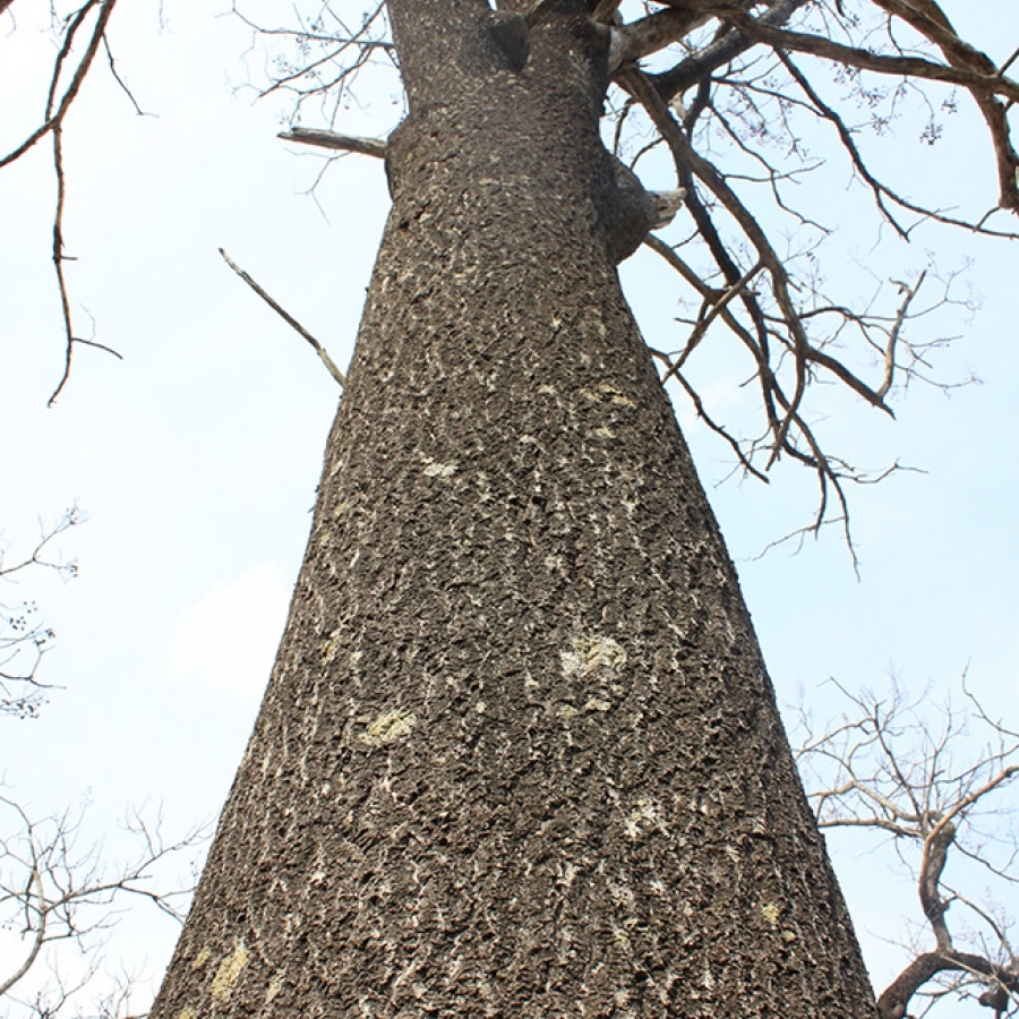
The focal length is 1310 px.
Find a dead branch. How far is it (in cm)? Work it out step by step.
Position in the image: (288, 319)
Edges: (220, 248), (345, 384)
Size in pixels = √((345 - 220)² + (384 - 248)²) = 185 px
Real size ≈ 43.8 cm
Depth = focal length × real size / size in pixels = 1310 × 43.8 / 185 = 310.2 cm
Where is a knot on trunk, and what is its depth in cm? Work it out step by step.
Position in the image: (636, 211)
Edges: (617, 264), (639, 178)
Size in pixels = √((639 - 617)² + (264 - 178)²) = 89 px
Real size ≈ 21.1 cm
Depth = focal length × real size / size in pixels = 1310 × 21.1 / 89 = 310.6 cm
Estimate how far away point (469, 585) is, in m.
2.14
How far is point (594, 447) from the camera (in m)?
2.30
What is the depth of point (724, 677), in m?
2.12
